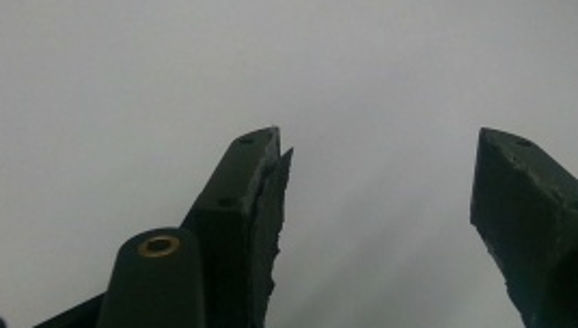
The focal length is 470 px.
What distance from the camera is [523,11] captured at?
220mm

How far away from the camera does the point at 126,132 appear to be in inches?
7.72

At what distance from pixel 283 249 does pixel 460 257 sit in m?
0.06

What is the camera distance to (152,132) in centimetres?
19.6

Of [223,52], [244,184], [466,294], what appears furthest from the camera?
[223,52]

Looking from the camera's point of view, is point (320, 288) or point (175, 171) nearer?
point (320, 288)

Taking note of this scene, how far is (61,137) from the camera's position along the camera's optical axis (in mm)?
196

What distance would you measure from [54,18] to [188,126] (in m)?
0.09

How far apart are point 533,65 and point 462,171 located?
70mm

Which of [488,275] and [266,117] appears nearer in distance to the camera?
[488,275]

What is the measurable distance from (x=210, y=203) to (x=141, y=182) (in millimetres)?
116

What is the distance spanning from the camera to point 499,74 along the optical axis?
202mm

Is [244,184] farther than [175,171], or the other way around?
[175,171]

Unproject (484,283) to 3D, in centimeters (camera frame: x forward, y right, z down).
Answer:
(16.1, 6.9, 4.2)

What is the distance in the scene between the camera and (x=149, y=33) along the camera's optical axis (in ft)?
0.72

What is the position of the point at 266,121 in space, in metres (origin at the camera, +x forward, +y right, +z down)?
(0.196, -0.009, -0.018)

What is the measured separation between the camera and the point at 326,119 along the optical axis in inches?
7.68

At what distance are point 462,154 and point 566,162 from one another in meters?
0.04

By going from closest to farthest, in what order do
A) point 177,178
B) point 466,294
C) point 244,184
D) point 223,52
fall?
point 244,184
point 466,294
point 177,178
point 223,52

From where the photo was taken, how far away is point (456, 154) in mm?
185

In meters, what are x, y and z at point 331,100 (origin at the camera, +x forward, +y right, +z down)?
(0.199, 0.018, -0.027)

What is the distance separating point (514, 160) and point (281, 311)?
0.10 m

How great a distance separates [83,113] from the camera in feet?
0.66
